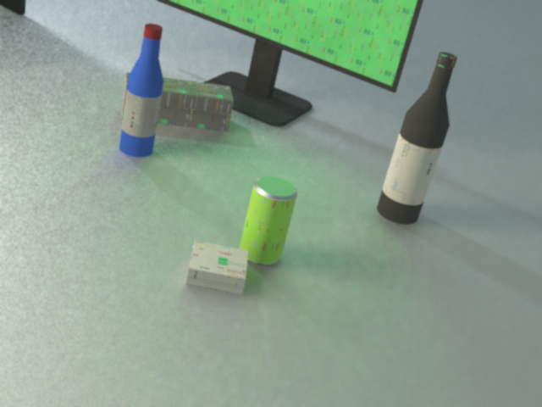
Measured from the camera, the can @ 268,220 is 1.27 m away.
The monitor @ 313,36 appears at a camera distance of 1.73 m.
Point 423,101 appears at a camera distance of 1.43 m.
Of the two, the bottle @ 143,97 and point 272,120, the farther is point 272,120.
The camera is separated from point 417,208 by 1.51 m.
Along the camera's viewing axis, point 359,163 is 1.70 m out.
